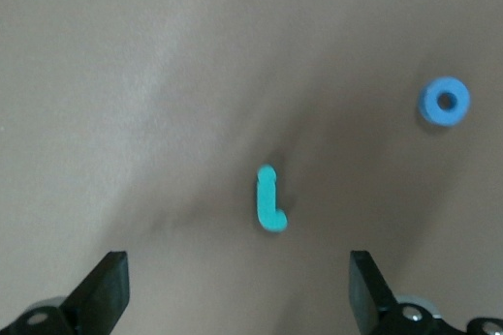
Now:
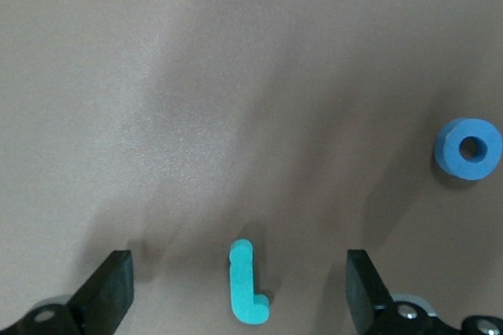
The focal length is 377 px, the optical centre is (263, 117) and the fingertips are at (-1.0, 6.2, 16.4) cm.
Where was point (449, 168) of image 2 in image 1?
[430, 117]
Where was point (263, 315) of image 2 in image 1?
[283, 223]
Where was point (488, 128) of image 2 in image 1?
[458, 84]
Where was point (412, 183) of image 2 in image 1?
[402, 130]
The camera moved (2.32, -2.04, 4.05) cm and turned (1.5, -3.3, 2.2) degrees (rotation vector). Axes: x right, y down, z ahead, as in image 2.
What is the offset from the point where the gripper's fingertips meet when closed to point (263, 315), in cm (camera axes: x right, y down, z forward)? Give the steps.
Same point in image 1: (283, 223)
Lens distortion: small
Corrected for the turn = (283, 223) rotated by (-1.5, 3.3, -2.2) degrees = (309, 233)
Disparity in y = 233 - 315 = -82 px
Pixels from centre = 233 - 117 = 116 px
Depth = (focal length · move down - pixels from centre · move ahead) / disparity = (377 · (-2.04) - 116 · 4.05) / (-82) = (-769.08 - 469.8) / (-82) = -1238.88 / (-82) = 15.1 cm
Right of the camera = (x - centre x) · depth / focal length = (263 - 263) · 15.1 / 377 = 0.0 cm
Down from the camera = (y - centre y) · depth / focal length = (315 - 117) · 15.1 / 377 = 7.9 cm
Offset = (right, down, depth) - fingertips = (0.0, 7.9, 15.1) - (-1.0, 6.2, 16.4) = (1.0, 1.7, -1.3) cm
Would the fingertips close on that exact spot? maybe
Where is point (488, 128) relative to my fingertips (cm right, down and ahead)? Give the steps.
Same point in image 1: (458, 84)
Lens distortion: small
Corrected for the turn = (458, 84) rotated by (-1.5, 3.3, -2.2) degrees = (485, 85)
Disparity in y = 85 - 128 = -43 px
Pixels from centre = 85 - 117 = -32 px
Depth = (focal length · move down - pixels from centre · move ahead) / disparity = (377 · (-2.04) - (-32) · 4.05) / (-43) = (-769.08 - (-129.6)) / (-43) = -639.48 / (-43) = 14.9 cm
Right of the camera = (x - centre x) · depth / focal length = (488 - 263) · 14.9 / 377 = 8.9 cm
Down from the camera = (y - centre y) · depth / focal length = (128 - 117) · 14.9 / 377 = 0.4 cm
Offset = (right, down, depth) - fingertips = (8.9, 0.4, 14.9) - (-1.0, 6.2, 16.4) = (9.9, -5.8, -1.5) cm
Would the fingertips close on that exact spot? no
